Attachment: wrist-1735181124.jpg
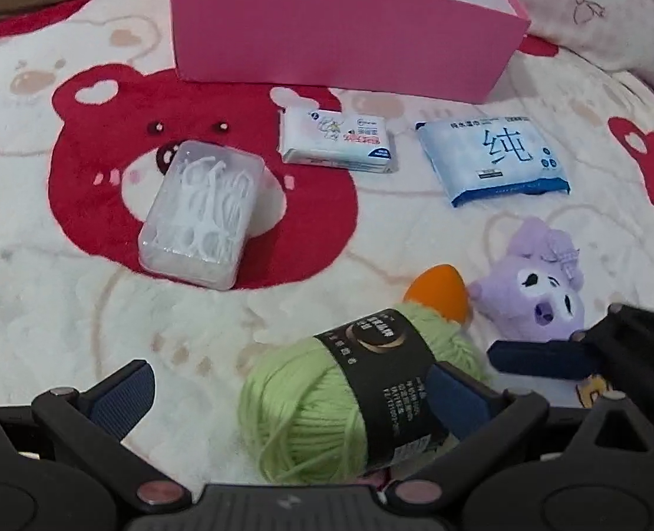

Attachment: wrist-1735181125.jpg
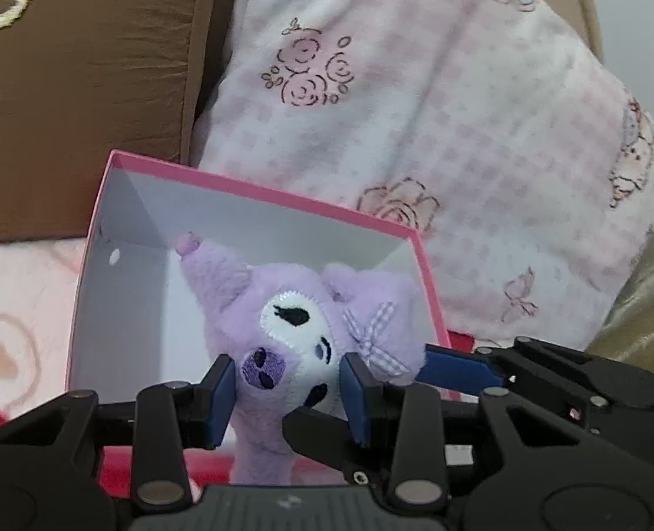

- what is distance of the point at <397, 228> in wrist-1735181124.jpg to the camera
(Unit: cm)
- Depth: 30.4 cm.
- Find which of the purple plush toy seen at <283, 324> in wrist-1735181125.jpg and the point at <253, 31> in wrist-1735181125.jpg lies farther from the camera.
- The point at <253, 31> in wrist-1735181125.jpg is farther.
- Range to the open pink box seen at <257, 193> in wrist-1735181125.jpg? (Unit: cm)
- It's about 34.3 cm away.
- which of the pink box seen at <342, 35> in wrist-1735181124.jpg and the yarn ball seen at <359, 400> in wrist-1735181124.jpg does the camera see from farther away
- The pink box is the farther one.
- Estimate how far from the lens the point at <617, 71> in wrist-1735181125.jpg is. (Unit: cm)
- The point at <617, 71> in wrist-1735181125.jpg sits about 46.6 cm away.
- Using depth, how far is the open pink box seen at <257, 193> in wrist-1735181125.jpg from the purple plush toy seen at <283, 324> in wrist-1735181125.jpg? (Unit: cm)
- About 21.2 cm, straight-line.
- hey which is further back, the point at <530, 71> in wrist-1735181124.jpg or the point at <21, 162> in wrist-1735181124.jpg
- The point at <530, 71> in wrist-1735181124.jpg is farther.
